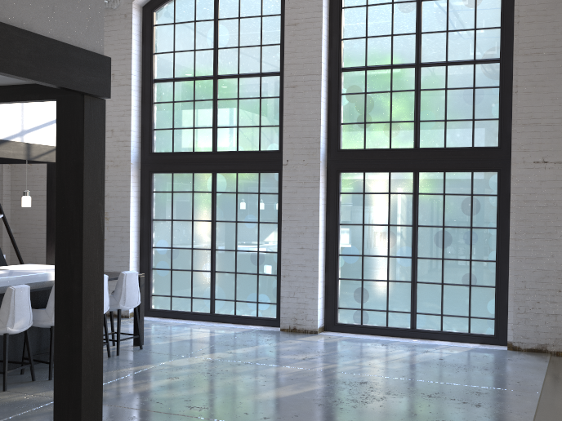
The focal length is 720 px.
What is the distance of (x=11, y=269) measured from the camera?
8.16 m

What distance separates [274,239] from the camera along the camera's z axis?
10350mm

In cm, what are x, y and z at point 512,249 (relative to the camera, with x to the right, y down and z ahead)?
(282, 47, 875)

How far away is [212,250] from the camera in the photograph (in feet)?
35.1

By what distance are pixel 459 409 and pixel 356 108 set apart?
4876 mm

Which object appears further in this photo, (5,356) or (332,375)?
(332,375)

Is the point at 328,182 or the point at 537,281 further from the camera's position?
the point at 328,182

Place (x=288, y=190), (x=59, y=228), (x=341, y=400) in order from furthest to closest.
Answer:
(x=288, y=190) > (x=341, y=400) > (x=59, y=228)

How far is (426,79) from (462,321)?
320cm

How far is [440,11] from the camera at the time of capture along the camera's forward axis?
30.9 feet

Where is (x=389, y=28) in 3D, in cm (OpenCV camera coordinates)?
(145, -243, 969)

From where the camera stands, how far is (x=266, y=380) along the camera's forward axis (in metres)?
7.08

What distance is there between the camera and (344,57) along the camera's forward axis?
9.94 m

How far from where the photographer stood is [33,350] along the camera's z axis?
25.2ft

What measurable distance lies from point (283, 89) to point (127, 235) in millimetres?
3258

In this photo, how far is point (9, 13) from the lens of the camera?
289 cm

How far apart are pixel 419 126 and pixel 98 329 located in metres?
6.87

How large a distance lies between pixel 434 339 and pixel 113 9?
675cm

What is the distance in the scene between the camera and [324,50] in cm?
982

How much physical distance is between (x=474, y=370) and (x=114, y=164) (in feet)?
20.3

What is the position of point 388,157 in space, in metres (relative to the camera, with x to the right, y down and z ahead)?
(1.43, -0.71, 9.63)

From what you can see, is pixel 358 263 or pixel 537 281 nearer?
pixel 537 281

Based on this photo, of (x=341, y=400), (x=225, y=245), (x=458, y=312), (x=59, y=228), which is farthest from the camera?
(x=225, y=245)
